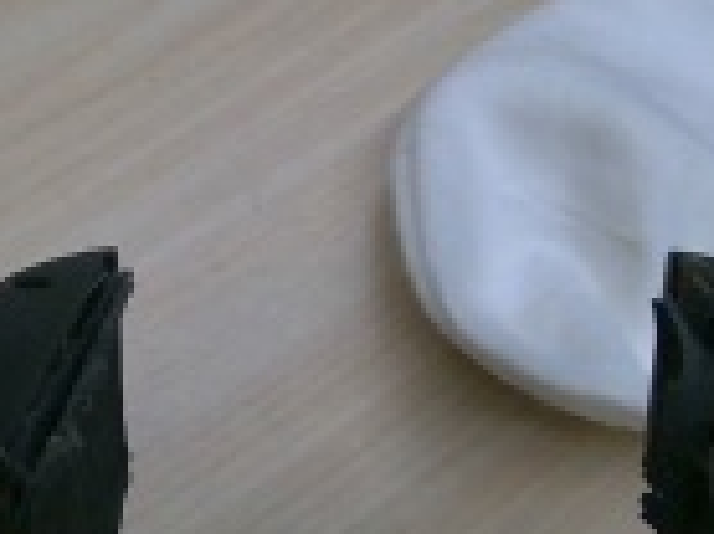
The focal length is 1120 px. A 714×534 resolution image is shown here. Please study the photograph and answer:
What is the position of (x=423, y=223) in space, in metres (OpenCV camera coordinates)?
(0.009, -0.006, 0.160)

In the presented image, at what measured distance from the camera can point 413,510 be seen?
149mm

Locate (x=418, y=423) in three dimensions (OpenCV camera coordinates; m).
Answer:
(0.008, 0.022, 0.156)

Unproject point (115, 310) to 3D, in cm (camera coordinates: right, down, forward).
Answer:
(-2.1, 0.4, 9.6)

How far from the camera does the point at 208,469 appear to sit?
0.148 meters

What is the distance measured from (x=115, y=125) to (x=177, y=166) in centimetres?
1.3

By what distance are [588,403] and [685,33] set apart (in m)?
0.077

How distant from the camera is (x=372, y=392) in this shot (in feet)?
0.518

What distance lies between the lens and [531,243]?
160 mm

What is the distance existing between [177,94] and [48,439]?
11.3 centimetres

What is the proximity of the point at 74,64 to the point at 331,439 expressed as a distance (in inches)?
3.02

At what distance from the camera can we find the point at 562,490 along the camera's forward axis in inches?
6.08

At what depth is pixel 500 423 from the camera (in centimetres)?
15.8

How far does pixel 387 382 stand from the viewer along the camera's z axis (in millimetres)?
159

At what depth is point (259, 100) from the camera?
183mm

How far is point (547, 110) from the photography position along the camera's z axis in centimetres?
17.0

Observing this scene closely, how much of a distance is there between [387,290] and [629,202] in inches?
1.47
